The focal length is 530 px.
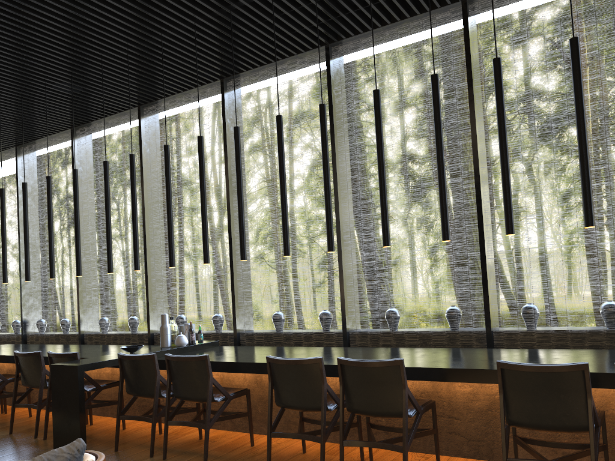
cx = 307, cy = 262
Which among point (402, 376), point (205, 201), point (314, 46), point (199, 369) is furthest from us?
point (314, 46)

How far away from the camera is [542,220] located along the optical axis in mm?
4748

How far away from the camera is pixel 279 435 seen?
3.73 metres

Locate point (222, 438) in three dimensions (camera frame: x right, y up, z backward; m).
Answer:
(-0.76, -1.57, -4.72)

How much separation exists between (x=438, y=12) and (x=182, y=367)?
415 centimetres

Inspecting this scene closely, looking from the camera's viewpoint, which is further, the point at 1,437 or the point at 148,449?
the point at 1,437

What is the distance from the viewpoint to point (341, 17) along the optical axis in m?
5.72

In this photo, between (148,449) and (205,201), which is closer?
(148,449)

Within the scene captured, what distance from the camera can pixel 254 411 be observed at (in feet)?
15.8

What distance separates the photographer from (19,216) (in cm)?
887

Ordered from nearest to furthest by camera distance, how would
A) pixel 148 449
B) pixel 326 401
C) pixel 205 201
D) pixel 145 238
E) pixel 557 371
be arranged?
1. pixel 557 371
2. pixel 326 401
3. pixel 148 449
4. pixel 205 201
5. pixel 145 238

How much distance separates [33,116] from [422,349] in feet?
20.9

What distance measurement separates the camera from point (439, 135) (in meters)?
3.97

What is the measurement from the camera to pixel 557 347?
4681 millimetres

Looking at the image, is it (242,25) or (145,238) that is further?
(145,238)

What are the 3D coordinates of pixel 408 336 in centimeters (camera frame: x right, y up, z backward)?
(102, -75, -539)

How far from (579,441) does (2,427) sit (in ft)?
18.0

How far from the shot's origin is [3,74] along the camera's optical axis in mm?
6155

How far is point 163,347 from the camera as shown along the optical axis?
5.48m

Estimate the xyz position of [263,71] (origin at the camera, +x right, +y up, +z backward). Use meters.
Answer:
(-0.53, 2.30, -6.43)

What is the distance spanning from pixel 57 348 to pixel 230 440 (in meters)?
3.40

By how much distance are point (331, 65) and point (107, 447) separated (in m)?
4.44

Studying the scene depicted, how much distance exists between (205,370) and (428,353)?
1784mm
